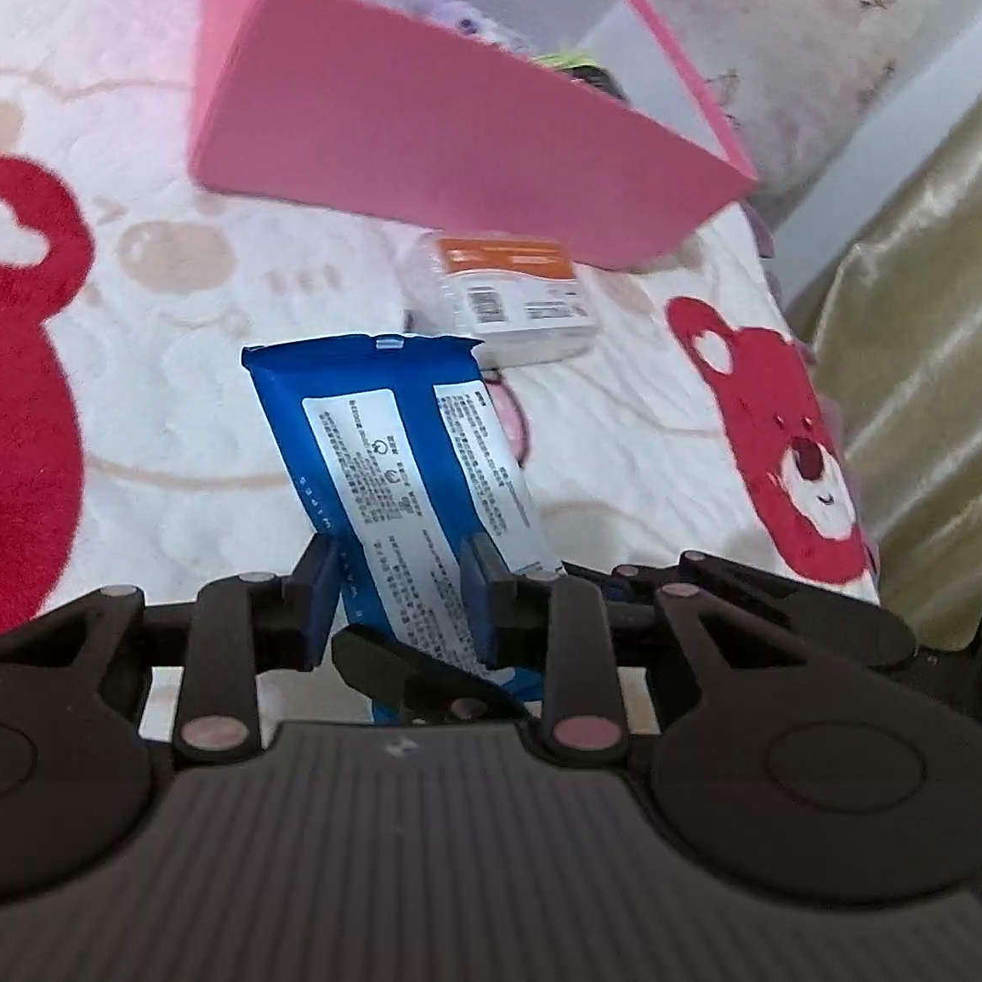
### to bring the small plastic box at pixel (507, 292) to the blue packet, closer to camera or farther from camera?
Closer

### On screen, must the pink box at pixel (327, 97) move down or up to reach the small plastic box at pixel (507, 292)?
Down

### Assess: is the small plastic box at pixel (507, 292) narrow enough for a finger spread of 3.3 centimetres?
Nope

### Going by the picture alone, is the blue packet up or down from the pink box at pixel (327, 97)? One word.
Down

